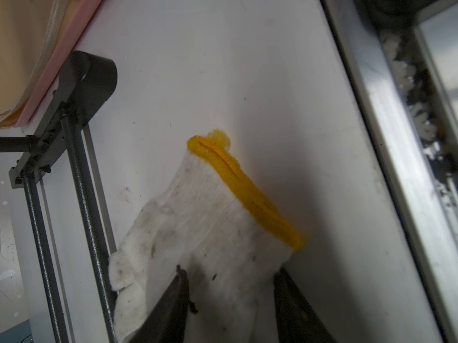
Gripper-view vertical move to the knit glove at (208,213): up
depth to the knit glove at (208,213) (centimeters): 10.5
